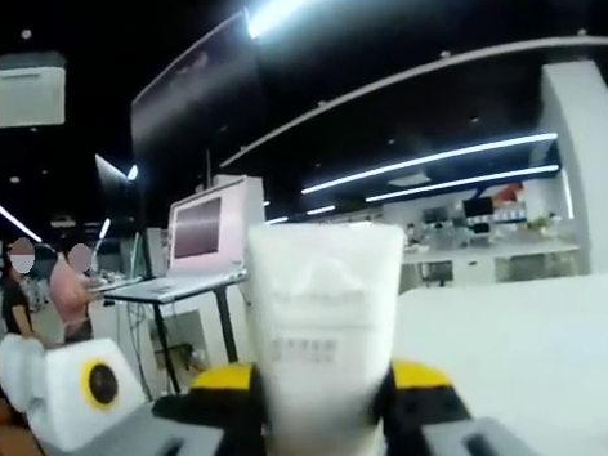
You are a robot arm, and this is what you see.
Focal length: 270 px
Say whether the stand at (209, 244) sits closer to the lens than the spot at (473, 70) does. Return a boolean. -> True
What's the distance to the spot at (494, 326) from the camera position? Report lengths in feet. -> 1.5 feet.
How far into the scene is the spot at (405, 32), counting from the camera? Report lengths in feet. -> 5.8 feet.
